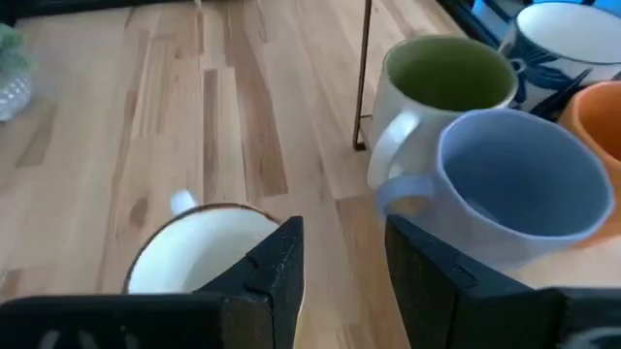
Taking the spot at pixel column 597, row 212 as the reference, the spot at pixel column 188, row 87 is farther away by 276 millimeters.
Of the spot at pixel column 127, row 149 and the spot at pixel column 387, row 68, nearest the camera position is the spot at pixel column 387, row 68.
From the viewpoint of this photo, the spot at pixel column 388, row 326 is 254 millimeters away.
